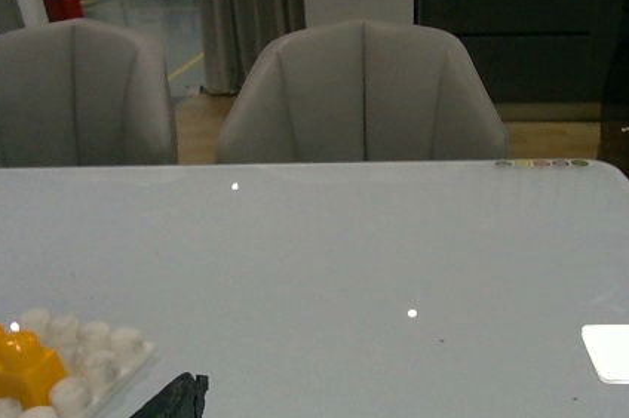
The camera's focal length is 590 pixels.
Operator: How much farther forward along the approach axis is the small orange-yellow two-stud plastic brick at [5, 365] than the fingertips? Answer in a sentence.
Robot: Counting only the direction the gripper points, the small orange-yellow two-stud plastic brick at [5, 365] is ahead of the jaw tips by 9.4 inches.
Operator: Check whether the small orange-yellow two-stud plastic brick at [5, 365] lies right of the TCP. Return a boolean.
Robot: false
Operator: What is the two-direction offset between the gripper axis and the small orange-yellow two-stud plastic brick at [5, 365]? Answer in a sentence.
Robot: To center the small orange-yellow two-stud plastic brick at [5, 365] on the tool axis, the gripper moves 10.6 inches left and 8.3 inches down.
